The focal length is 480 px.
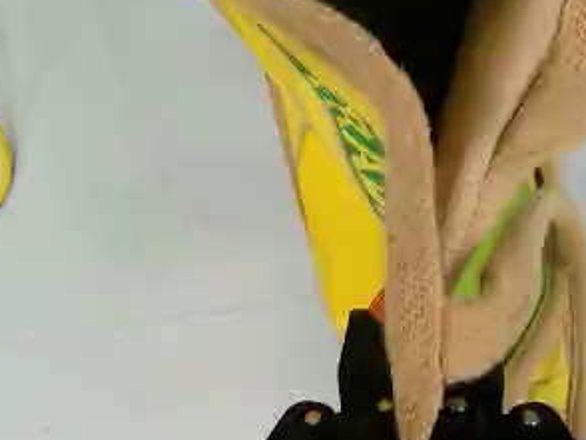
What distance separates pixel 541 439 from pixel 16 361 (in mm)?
754

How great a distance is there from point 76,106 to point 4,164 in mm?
116

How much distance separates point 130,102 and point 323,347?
1.159ft

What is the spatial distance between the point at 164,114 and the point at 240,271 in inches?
7.62

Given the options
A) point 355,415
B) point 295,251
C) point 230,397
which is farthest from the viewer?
point 230,397

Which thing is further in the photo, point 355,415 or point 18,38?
point 18,38

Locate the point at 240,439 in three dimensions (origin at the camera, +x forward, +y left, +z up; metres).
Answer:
(0.683, 0.067, -0.296)

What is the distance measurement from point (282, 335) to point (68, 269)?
0.27m

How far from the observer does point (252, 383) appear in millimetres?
649

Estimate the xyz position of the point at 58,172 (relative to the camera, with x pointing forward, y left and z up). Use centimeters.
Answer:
(61.9, 25.5, 5.4)

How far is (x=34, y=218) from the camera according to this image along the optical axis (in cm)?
64.7

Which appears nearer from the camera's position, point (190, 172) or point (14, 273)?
point (190, 172)

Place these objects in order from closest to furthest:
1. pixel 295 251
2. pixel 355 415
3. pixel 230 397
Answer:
pixel 355 415, pixel 295 251, pixel 230 397

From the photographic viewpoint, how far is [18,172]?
0.63 m

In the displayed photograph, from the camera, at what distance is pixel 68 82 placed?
580 mm

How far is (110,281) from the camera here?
650mm

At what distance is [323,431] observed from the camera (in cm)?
12.7

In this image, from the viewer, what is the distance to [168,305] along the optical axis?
0.64m

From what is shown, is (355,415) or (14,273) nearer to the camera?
(355,415)

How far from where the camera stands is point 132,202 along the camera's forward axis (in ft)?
1.99

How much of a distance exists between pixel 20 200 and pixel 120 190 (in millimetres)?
122

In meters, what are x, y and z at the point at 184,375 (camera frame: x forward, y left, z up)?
(0.669, 0.134, -0.200)

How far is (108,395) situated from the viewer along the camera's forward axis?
709 millimetres
